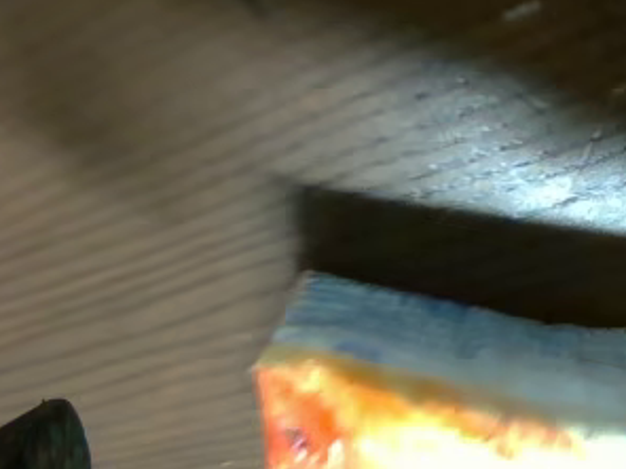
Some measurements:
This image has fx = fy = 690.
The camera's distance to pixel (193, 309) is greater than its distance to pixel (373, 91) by 3.4 cm.
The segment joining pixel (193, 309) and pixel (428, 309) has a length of 4.7 cm.
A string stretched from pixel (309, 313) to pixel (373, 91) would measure 3.6 cm.
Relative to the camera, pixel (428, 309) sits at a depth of 11.3 cm.
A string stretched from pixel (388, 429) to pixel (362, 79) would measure 5.1 cm.
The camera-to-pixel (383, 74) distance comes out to 10.0 cm.
